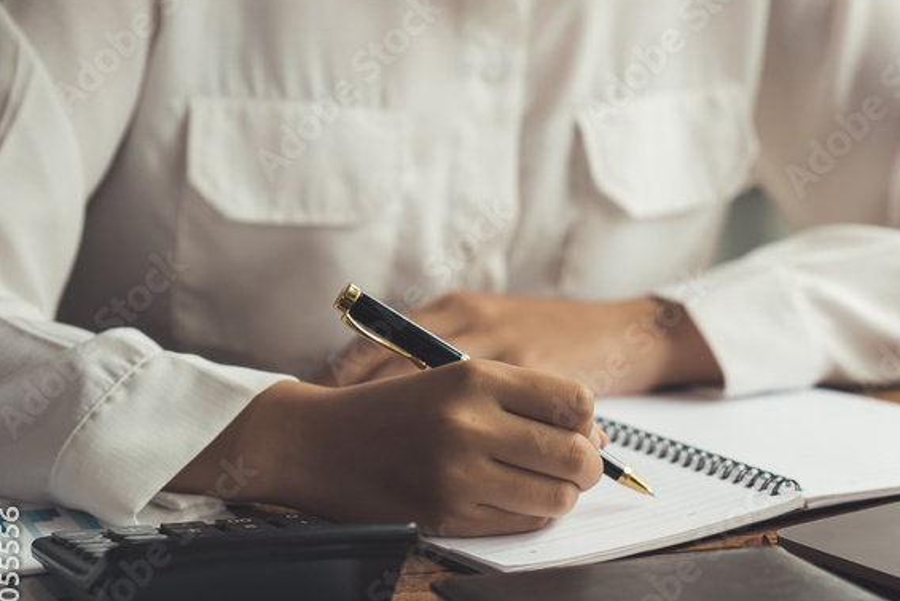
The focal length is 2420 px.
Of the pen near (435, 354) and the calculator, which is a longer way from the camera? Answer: The pen is further away.
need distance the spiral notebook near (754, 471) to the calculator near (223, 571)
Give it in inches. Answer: approx 9.4 in
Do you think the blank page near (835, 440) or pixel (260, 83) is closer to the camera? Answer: Looks like the blank page near (835, 440).
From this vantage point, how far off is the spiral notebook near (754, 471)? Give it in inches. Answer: Estimated at 36.2 in.
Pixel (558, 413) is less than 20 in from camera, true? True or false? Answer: false
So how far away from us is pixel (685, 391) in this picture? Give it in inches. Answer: 42.9 in or so.
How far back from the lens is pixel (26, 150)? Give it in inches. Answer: 41.0 in, roughly.
